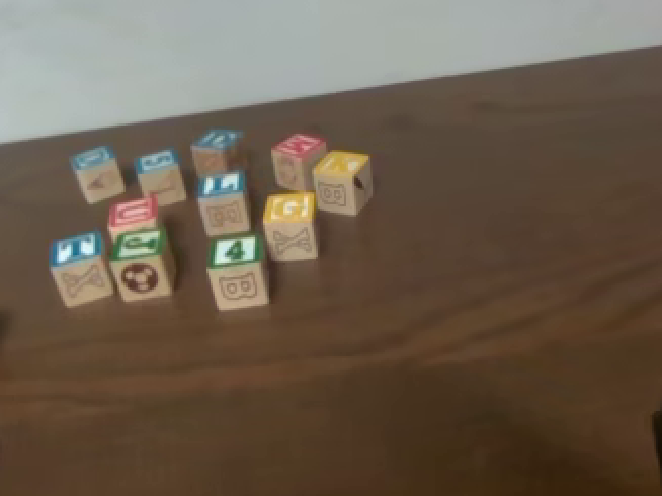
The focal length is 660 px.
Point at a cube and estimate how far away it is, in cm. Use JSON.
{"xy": [235, 268], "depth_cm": 36.2}
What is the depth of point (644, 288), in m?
0.35
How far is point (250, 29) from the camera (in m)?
0.59
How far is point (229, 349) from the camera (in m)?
0.35
